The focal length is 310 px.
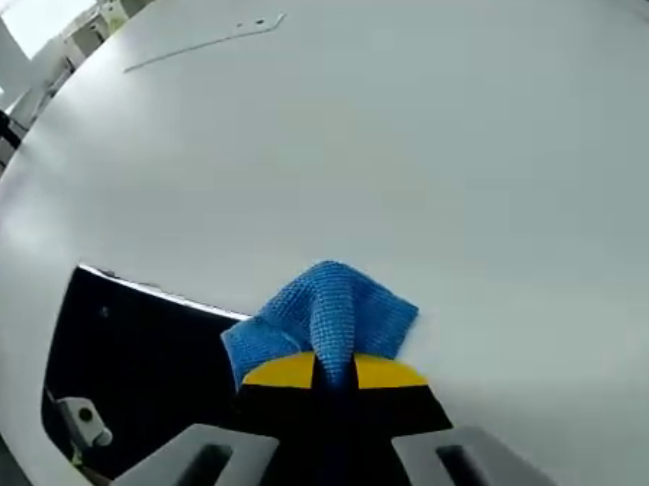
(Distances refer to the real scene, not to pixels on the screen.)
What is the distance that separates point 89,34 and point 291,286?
17.244ft

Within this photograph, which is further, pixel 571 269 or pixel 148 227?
pixel 148 227

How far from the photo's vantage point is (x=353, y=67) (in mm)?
232

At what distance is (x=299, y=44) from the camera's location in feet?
0.886

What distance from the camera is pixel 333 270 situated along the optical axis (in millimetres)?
113

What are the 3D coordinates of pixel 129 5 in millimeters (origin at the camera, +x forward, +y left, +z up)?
(2211, 2322, 2765)

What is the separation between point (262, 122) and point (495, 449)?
0.785 ft

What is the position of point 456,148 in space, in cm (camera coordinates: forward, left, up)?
(17.5, -8.5, 5.9)

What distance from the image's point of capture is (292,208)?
179mm

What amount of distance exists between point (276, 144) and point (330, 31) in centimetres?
17.9

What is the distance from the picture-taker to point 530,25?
0.756 feet

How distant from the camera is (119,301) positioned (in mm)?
171

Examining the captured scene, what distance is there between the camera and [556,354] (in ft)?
0.371

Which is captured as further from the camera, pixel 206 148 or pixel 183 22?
pixel 183 22

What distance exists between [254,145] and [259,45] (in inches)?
6.84

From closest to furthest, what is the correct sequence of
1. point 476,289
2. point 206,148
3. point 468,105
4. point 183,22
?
point 476,289
point 468,105
point 206,148
point 183,22

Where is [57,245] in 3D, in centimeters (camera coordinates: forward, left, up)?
(22.0, 26.9, -1.0)

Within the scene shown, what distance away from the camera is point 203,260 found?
0.175 m

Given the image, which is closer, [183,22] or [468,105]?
[468,105]

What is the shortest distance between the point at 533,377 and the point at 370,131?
0.179 meters

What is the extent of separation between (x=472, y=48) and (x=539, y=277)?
0.223 metres

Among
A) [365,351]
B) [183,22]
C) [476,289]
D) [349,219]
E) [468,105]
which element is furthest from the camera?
[183,22]

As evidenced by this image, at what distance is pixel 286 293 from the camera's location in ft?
0.379
